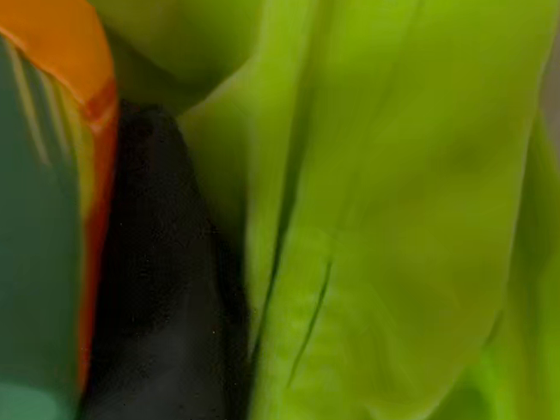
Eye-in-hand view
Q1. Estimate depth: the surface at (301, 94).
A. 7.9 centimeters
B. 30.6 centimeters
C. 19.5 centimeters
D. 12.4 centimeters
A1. D

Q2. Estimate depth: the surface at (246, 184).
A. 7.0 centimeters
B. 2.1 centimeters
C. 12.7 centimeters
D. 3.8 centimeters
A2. C

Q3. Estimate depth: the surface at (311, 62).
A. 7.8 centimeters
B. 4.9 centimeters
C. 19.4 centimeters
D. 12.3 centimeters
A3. D

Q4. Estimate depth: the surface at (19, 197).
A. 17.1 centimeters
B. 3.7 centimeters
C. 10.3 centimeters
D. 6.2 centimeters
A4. C

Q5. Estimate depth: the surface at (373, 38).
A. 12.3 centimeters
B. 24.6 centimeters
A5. A

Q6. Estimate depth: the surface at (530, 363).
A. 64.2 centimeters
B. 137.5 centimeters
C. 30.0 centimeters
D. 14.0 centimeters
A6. D

